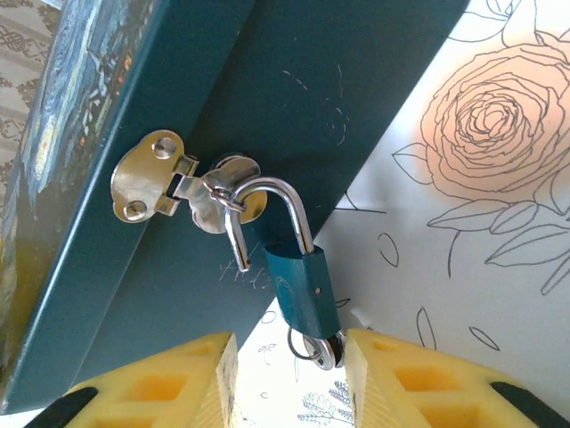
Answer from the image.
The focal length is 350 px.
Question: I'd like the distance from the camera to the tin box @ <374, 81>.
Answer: Depth: 97 mm.

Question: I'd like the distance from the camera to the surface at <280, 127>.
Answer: Depth: 89 mm.

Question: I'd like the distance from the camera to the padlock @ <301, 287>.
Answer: Depth: 95 mm.

